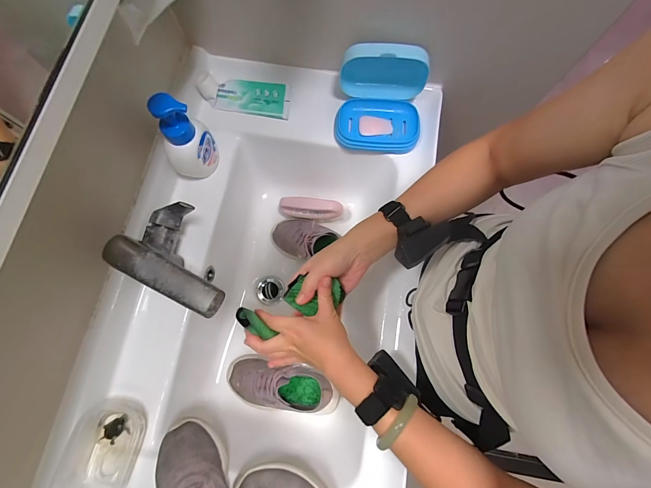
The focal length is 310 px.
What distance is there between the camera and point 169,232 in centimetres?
46.4

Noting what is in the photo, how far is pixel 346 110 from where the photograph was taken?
564mm

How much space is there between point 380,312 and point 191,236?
13.83 inches

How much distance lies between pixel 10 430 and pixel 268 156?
0.549 metres

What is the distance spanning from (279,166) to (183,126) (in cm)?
20.8

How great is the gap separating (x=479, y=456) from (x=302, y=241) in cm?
41.6

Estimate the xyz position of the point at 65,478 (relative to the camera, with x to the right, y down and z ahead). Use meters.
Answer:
(-0.348, 0.314, 0.409)

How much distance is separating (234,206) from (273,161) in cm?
12.6

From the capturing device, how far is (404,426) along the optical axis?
32.0 centimetres

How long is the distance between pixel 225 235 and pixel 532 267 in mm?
562

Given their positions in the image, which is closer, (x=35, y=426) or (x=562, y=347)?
(x=562, y=347)

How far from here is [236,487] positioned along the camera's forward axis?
1.348 feet

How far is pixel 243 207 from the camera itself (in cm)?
65.7

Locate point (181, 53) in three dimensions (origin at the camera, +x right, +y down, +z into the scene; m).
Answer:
(-0.263, -0.348, 0.559)

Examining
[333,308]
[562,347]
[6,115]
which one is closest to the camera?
[562,347]

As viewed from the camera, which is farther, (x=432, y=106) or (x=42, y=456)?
(x=432, y=106)

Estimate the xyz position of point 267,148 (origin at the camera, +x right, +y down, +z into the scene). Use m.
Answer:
(-0.114, -0.188, 0.601)

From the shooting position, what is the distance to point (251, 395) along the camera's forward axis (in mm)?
540

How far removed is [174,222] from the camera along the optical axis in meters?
0.469

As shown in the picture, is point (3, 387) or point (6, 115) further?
point (6, 115)

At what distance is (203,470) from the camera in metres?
0.397

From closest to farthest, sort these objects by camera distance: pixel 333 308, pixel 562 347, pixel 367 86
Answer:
pixel 562 347 → pixel 333 308 → pixel 367 86

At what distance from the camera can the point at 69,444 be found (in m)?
0.415
